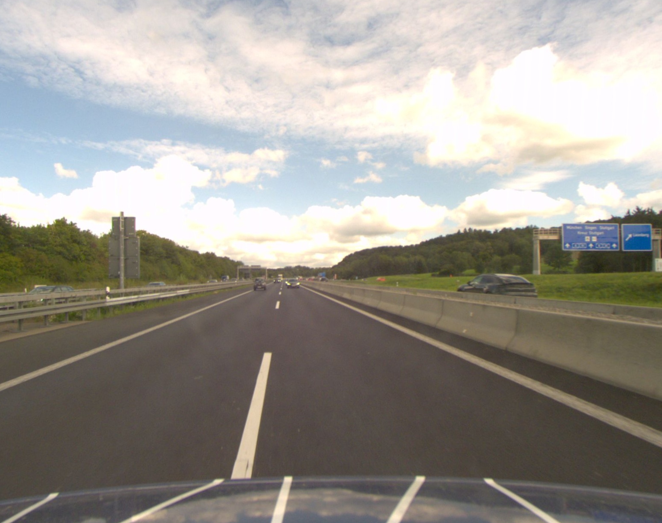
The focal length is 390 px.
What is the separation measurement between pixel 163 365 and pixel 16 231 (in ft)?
201

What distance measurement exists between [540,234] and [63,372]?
65.8 m

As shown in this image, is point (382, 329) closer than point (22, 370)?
No

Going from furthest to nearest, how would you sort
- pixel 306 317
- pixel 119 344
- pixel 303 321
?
1. pixel 306 317
2. pixel 303 321
3. pixel 119 344

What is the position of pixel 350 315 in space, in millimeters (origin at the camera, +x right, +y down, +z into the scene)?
(674, 2265, 16363)

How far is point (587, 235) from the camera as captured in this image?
62.9 metres

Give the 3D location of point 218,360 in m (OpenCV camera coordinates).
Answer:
(-2.36, 2.05, 7.72)

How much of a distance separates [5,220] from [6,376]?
59367 millimetres

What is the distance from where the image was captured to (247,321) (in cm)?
1467

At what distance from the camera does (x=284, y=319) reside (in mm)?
15166

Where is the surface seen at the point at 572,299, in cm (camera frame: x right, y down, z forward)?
(856, 141, 1517)

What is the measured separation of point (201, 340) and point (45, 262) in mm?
60404

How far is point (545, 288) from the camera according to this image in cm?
1537

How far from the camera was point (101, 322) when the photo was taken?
14887mm

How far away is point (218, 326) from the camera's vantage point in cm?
1325

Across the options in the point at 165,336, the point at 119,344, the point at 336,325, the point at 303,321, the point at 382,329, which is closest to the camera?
the point at 119,344

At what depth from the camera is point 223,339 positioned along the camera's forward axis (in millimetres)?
10402

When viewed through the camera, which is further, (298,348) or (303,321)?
(303,321)

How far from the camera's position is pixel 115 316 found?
18.3m

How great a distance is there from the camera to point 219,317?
53.1 ft

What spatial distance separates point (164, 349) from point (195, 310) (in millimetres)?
11720

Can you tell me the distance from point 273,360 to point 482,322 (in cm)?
472

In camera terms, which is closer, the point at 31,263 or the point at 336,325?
the point at 336,325
